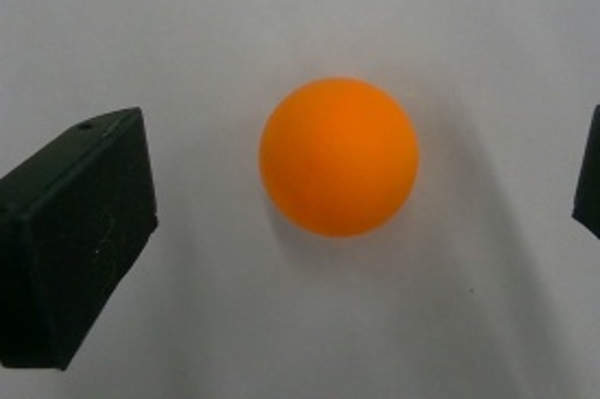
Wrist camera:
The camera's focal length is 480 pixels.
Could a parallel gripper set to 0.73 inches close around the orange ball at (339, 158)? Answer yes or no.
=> no
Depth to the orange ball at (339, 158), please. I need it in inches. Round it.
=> 4 inches
